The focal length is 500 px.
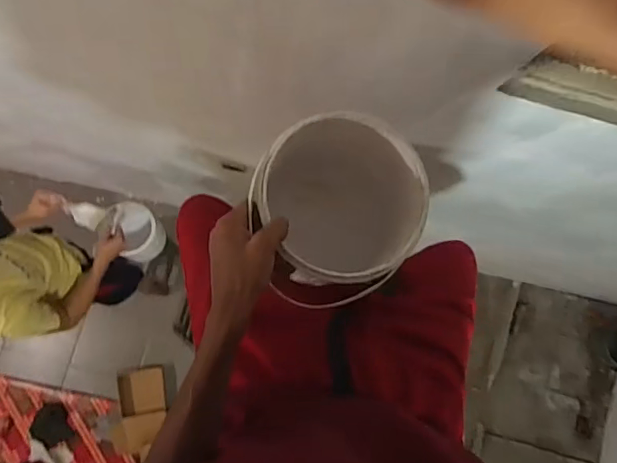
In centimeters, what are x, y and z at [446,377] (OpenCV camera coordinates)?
(18.0, 18.9, 64.2)

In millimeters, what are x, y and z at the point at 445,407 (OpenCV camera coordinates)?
(172, 219, 617)

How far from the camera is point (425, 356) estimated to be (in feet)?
2.140

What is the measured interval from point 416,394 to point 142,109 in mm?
1023

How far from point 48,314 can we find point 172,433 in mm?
1151

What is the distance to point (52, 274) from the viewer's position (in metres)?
1.624

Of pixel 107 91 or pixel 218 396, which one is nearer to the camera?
pixel 218 396

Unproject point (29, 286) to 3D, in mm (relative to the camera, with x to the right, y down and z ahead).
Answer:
(-745, 148, 1370)

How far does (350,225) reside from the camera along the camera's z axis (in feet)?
2.150

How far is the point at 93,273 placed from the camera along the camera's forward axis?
1550mm

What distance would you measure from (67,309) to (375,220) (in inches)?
47.67

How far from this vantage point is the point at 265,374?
1.937 ft

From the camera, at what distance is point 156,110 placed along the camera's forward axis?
1297mm

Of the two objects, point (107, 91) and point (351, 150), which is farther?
point (107, 91)

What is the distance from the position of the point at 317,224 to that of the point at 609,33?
1.527ft

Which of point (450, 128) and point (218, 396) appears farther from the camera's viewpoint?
point (450, 128)

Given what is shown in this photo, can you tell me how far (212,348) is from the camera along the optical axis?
465mm

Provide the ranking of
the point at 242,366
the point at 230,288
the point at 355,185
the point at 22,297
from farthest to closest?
the point at 22,297 → the point at 355,185 → the point at 242,366 → the point at 230,288

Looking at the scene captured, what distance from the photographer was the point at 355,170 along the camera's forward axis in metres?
0.656

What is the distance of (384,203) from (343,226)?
6.2 cm

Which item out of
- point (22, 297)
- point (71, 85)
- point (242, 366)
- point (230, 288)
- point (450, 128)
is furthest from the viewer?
point (22, 297)

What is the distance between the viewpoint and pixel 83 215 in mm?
1614

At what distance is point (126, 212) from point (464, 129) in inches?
48.63
